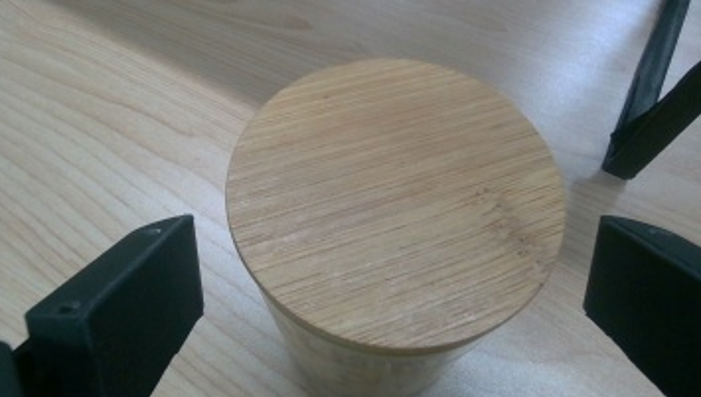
Operator: how far away is the round wooden lid near [397, 200] from the camera in this shot
Robot: 84 millimetres.
Operator: In terms of depth, which comes first from the camera: the spot at [56, 318] or the spot at [214, 324]?
Robot: The spot at [56, 318].
Operator: Of the spot at [30, 131] and the spot at [325, 279], which sits deeper in the scene?
Robot: The spot at [30, 131].
Operator: I need to know which of the spot at [409, 240] and the spot at [626, 380] is farther from the camera.
Robot: The spot at [626, 380].
Operator: Estimate the distance from the camera to the spot at [323, 132].
Robot: 92 millimetres.
Operator: Distance of the spot at [626, 380] relative to the spot at [409, 240]?
Robot: 124 millimetres.
